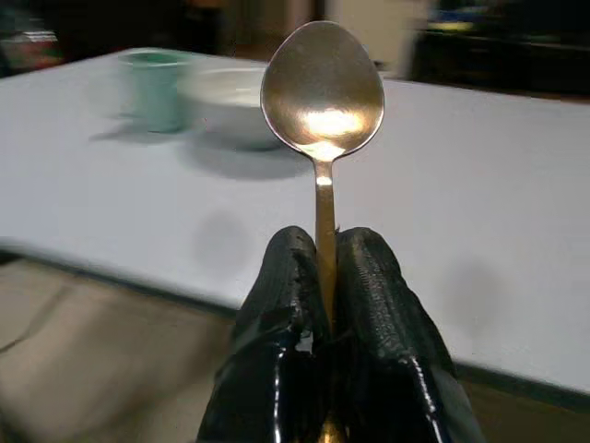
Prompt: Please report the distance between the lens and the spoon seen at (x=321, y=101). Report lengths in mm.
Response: The spoon seen at (x=321, y=101) sits about 129 mm away.

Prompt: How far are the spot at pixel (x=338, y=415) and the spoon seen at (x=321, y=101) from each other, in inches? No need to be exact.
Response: Just about 4 in.

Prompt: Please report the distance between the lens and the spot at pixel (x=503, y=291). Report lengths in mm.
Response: I'd estimate 235 mm.

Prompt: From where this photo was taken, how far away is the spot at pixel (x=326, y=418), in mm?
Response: Approximately 67 mm.

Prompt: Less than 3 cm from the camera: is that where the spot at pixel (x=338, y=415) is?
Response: nope

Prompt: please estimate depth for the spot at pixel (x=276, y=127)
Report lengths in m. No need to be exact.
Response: Its depth is about 0.13 m.

